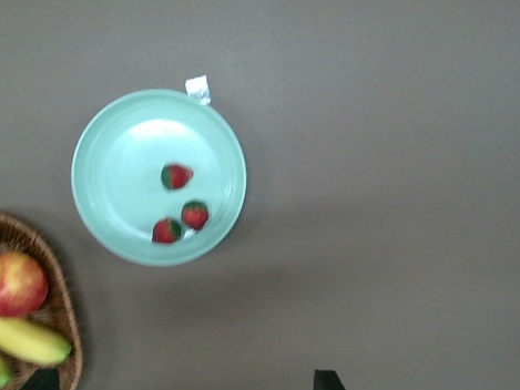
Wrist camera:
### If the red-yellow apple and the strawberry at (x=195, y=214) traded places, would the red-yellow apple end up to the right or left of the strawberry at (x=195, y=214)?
right

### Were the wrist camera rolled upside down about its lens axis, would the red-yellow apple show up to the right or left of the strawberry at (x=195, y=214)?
right

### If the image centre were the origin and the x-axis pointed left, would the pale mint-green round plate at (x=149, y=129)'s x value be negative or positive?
positive

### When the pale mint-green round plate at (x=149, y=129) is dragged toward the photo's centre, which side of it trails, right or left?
left

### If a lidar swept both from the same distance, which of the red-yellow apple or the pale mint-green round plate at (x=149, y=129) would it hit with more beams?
the pale mint-green round plate

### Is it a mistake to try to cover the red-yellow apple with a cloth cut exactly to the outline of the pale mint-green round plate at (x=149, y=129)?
no

